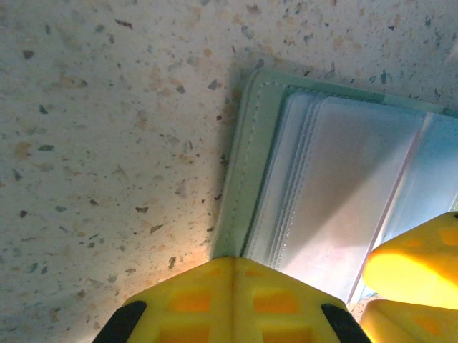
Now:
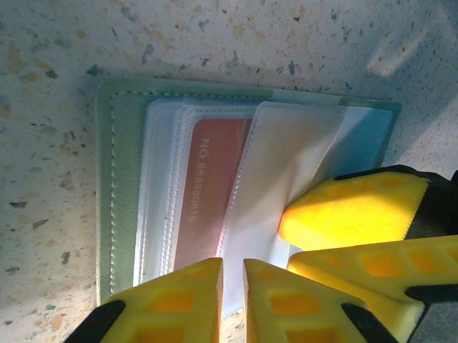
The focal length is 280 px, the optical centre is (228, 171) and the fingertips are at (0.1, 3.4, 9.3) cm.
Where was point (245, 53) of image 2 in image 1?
[342, 64]
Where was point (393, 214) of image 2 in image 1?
out of view
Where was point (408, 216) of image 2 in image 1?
out of view
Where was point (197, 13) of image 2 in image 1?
[304, 28]
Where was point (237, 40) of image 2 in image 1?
[336, 52]
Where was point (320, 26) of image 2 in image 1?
[414, 33]
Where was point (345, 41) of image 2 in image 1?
[437, 46]
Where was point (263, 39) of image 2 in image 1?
[359, 50]
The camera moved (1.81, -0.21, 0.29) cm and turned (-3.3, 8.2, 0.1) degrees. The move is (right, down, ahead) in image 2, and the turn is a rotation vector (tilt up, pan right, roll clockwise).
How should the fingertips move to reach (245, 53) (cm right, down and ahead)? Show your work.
Match in image 1: (342, 64)
Lens distortion: small
Without the rotation = (342, 64) rotated by (3.3, -8.2, -0.1) degrees = (299, 50)
Parallax in x = 299 - 245 = 54 px
Pixels from centre = 299 - 228 = 71 px
Depth = (focal length × move right - pixels from centre × move ahead) / parallax = (280 × 1.81 - 71 × 0.29) / 54 = (506.8 - 20.59) / 54 = 486.21 / 54 = 9.0 cm
Right of the camera = (x - centre x) × depth / focal length = (245 - 228) × 9.0 / 280 = 0.5 cm
Down from the camera = (y - centre y) × depth / focal length = (53 - 171) × 9.0 / 280 = -3.8 cm
From the fingertips = (right, down, depth) - fingertips = (0.5, -3.8, 9.0) - (0.1, 3.4, 9.3) = (0.4, -7.2, -0.3) cm
Between the fingers? no
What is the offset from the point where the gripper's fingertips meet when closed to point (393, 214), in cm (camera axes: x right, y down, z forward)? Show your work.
Match in image 1: out of view, so can't triangulate
Depth ≈ 11.9 cm
Right of the camera = (x - centre x) × depth / focal length = (393 - 228) × 11.9 / 280 = 7.0 cm
Down from the camera = (y - centre y) × depth / focal length = (214 - 171) × 11.9 / 280 = 1.8 cm
From the fingertips = (right, down, depth) - fingertips = (7.0, 1.8, 11.9) - (0.1, 3.4, 9.3) = (6.9, -1.6, 2.6) cm
Between the fingers? no
